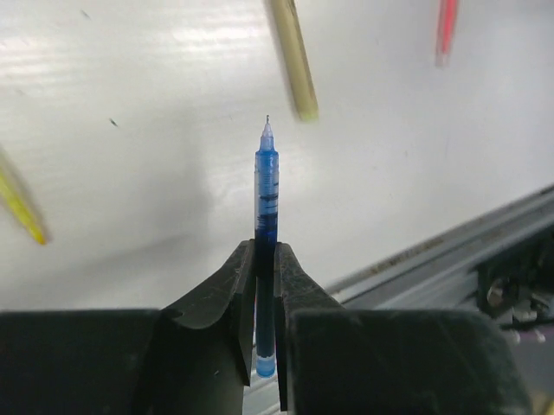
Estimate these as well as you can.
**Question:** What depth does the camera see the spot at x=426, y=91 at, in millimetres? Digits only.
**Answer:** 237

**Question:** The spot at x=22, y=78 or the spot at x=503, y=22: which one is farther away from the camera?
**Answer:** spot at x=503, y=22

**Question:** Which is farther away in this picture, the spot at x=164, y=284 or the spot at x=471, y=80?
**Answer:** spot at x=471, y=80

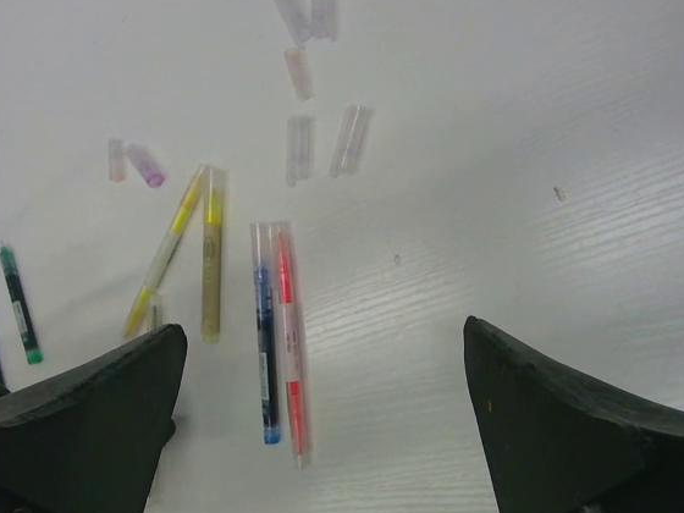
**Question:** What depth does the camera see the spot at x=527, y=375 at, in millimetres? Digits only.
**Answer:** 99

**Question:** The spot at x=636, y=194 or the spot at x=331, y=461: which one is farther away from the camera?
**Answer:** spot at x=331, y=461

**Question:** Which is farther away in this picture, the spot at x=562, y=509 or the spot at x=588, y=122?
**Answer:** spot at x=588, y=122

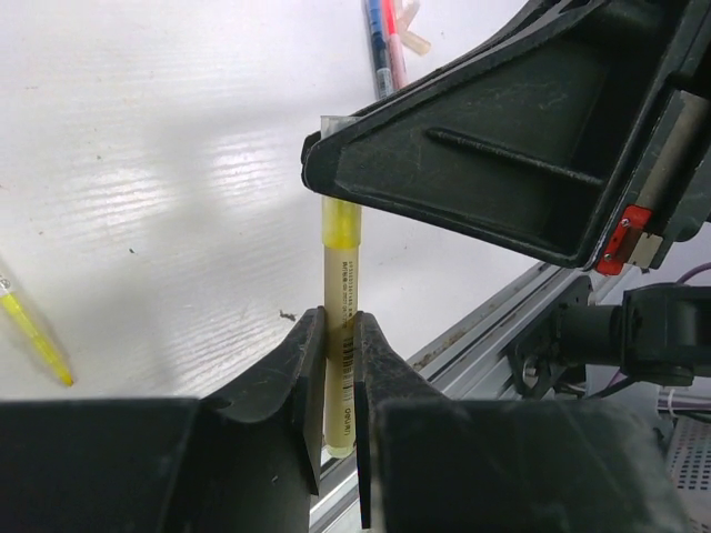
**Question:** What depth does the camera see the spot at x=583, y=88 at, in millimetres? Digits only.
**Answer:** 118

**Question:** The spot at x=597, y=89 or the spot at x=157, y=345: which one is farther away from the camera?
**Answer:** spot at x=157, y=345

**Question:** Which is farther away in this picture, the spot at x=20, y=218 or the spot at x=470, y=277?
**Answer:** spot at x=470, y=277

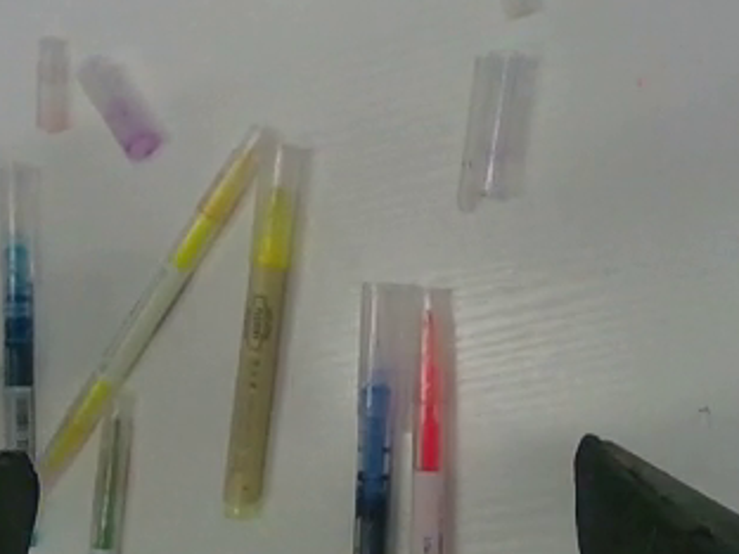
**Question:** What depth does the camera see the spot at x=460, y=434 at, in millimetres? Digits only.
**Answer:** 266

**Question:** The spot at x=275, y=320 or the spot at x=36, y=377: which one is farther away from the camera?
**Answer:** spot at x=36, y=377

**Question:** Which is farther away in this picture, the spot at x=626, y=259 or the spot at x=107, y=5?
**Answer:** spot at x=107, y=5

